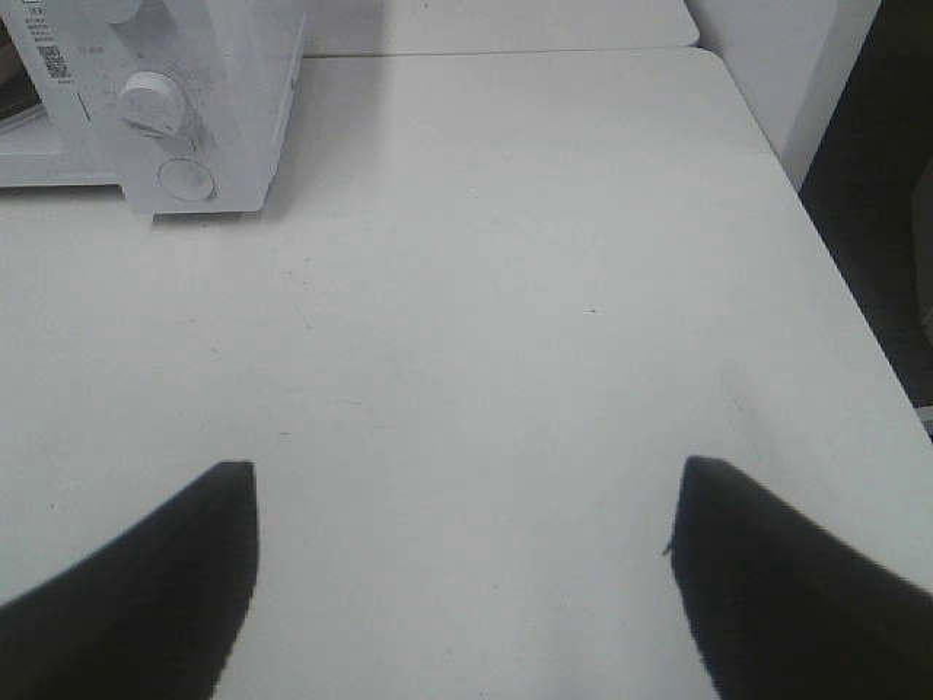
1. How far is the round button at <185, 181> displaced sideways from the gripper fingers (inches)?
Left by 7.3 in
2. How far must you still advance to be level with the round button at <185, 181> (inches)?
16.1 in
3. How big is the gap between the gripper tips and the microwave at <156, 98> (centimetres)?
40.3 cm
